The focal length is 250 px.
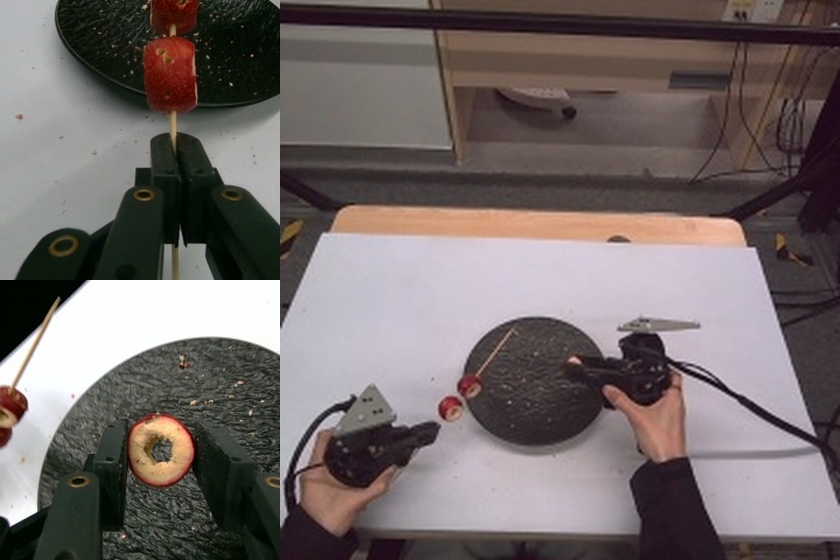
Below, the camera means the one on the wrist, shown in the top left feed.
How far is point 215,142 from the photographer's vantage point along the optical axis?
0.17 meters

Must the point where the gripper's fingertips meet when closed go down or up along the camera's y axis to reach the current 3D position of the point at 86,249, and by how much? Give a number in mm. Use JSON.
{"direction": "down", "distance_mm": 17}

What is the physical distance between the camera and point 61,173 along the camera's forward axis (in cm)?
14.7

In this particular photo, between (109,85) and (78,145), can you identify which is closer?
(78,145)

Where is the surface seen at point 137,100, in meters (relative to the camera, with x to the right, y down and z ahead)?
(-0.002, -0.028, 0.185)

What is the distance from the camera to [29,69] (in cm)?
19.3

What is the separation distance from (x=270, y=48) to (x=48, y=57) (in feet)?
0.61

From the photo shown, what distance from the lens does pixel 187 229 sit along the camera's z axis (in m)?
0.08

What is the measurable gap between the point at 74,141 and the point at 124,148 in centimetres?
3.2

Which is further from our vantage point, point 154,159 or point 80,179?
point 80,179

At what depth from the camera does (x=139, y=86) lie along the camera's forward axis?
16.2 cm

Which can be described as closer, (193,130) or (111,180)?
(111,180)

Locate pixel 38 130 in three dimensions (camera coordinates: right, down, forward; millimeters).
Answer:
(-64, -6, 162)

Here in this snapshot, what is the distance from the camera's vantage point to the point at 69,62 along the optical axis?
0.661ft

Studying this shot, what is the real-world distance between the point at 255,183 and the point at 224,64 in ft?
0.33

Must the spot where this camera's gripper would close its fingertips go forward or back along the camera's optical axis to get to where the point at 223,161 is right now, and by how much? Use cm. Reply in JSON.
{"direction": "forward", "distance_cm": 4.8}

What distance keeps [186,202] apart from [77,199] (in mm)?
78

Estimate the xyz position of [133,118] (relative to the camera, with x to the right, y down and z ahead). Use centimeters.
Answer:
(-0.4, -1.5, 17.5)

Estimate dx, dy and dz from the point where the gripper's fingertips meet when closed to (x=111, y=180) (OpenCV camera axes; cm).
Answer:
(-2.9, 1.6, 3.4)

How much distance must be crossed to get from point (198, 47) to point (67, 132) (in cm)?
13.3

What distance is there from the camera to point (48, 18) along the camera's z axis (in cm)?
23.3

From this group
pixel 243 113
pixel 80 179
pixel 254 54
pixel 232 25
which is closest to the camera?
pixel 80 179

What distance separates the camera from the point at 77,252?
0.06 meters

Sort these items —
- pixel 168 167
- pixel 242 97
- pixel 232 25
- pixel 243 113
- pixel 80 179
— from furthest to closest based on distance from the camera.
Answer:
pixel 232 25, pixel 243 113, pixel 242 97, pixel 80 179, pixel 168 167

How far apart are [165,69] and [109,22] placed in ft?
0.50

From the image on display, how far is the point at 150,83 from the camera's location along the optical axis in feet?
0.30

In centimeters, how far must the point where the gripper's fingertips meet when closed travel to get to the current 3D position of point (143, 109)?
7.5
